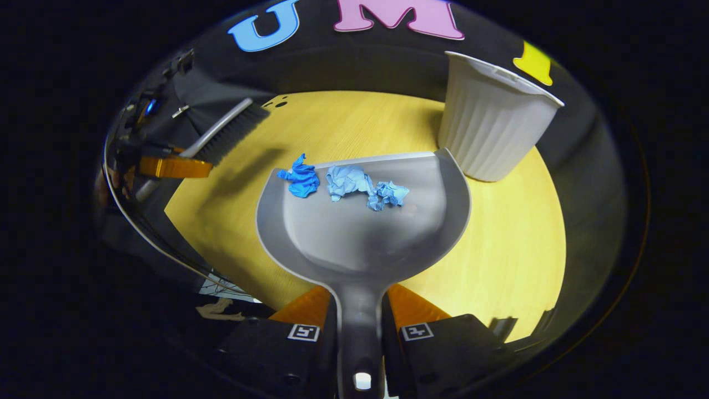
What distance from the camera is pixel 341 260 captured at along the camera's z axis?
0.155 m

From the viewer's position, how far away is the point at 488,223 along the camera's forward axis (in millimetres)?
165

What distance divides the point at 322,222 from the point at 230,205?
0.522 ft

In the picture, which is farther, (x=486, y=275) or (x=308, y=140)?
(x=308, y=140)

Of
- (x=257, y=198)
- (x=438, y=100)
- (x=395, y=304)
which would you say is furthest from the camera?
(x=438, y=100)

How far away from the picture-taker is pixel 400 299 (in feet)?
0.326

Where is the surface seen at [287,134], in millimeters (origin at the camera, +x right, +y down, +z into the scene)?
(-128, -142, 301)

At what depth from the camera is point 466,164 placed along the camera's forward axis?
194mm

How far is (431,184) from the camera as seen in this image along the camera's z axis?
0.175 meters

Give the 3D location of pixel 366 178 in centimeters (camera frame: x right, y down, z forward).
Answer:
(1.2, -2.5, 18.3)

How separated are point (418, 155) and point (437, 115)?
212mm

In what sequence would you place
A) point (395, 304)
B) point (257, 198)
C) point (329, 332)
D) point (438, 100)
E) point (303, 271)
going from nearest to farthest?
point (329, 332)
point (395, 304)
point (303, 271)
point (257, 198)
point (438, 100)

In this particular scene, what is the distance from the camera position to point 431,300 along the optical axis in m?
0.130

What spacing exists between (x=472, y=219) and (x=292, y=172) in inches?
8.56

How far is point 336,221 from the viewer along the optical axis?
176 millimetres

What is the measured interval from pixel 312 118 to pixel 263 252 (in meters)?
0.297

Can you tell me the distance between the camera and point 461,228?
0.411 ft

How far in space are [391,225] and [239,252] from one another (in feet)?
0.602

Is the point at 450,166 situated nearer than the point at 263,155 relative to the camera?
Yes

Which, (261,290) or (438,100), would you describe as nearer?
(261,290)

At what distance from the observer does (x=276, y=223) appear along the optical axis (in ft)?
0.553

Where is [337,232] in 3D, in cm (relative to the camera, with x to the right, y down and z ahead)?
(-1.7, 3.6, 17.1)
